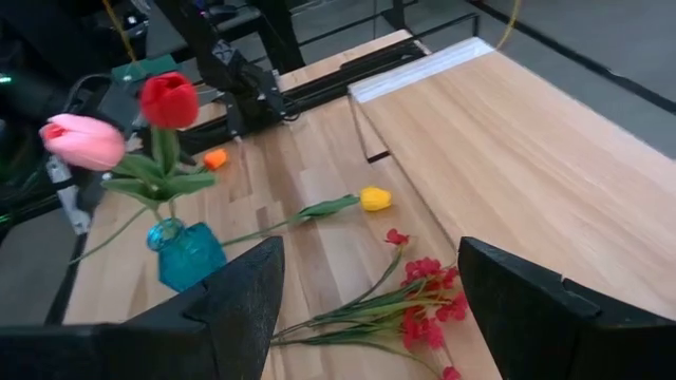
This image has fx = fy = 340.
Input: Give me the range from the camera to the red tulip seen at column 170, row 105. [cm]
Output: 20.6 cm
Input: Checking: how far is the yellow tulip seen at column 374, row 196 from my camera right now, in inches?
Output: 19.4 in
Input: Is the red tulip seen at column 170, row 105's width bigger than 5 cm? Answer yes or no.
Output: no
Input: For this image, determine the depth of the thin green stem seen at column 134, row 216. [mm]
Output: 633 mm
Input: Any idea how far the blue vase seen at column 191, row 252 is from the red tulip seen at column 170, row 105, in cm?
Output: 25.6 cm
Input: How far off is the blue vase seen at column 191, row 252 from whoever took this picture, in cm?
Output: 41.3 cm
